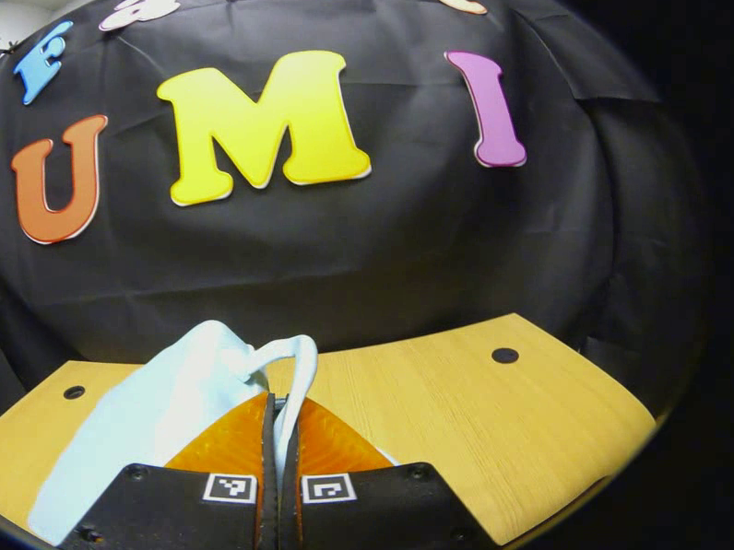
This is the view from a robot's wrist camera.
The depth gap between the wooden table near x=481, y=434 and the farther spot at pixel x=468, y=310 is 0.27 m.
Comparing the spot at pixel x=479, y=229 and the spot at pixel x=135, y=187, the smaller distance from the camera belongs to the spot at pixel x=135, y=187.
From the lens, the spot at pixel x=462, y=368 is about 0.44 m away.
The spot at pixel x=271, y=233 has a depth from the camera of 0.43 m.
